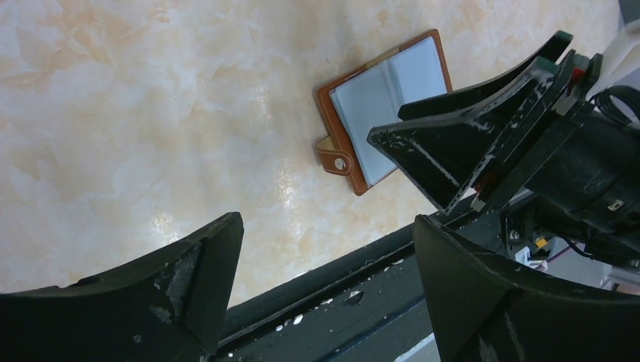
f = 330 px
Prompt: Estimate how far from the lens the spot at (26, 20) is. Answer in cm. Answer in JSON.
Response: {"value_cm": 17.4}

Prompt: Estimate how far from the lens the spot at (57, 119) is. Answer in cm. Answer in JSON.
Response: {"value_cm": 18.7}

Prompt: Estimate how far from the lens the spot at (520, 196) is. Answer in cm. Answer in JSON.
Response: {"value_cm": 46.3}

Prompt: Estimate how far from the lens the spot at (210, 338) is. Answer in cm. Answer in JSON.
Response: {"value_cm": 11.1}

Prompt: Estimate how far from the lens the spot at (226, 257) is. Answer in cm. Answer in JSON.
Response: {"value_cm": 12.6}

